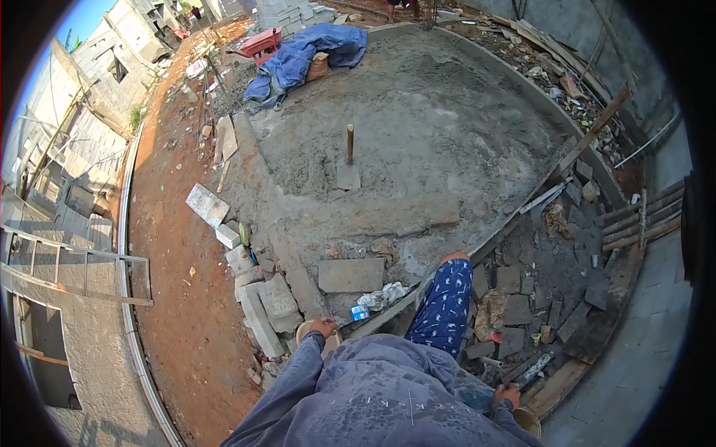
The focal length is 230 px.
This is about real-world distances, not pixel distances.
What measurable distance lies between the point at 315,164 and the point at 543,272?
189.2 cm

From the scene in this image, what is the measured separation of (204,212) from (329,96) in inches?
67.61

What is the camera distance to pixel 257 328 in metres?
1.385

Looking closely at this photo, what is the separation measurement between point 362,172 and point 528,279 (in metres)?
1.480

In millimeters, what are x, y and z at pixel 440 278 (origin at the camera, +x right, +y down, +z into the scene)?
(262, 141, 623)

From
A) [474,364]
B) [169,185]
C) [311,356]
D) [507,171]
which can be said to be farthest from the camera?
[169,185]

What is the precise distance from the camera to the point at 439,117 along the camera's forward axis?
1808 millimetres

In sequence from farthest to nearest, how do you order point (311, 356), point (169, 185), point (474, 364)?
1. point (169, 185)
2. point (474, 364)
3. point (311, 356)

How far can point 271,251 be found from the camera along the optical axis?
163.6cm

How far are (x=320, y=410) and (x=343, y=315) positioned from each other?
1.166 m

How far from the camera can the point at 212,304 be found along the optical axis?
65.65 inches

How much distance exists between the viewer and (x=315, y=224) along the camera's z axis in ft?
4.904

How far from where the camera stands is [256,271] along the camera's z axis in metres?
1.659

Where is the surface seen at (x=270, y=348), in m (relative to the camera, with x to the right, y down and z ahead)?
(-0.539, 0.795, 1.326)

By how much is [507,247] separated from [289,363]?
1.528 metres

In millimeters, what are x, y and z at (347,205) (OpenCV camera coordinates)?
(-19, -161, 1494)

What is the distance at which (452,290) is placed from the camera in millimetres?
578

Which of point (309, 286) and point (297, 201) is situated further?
point (297, 201)

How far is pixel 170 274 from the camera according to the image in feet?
6.220

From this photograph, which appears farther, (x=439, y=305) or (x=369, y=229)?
(x=369, y=229)

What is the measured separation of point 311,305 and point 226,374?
1.109 metres

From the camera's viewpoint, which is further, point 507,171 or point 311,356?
point 507,171

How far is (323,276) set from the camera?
1.406m
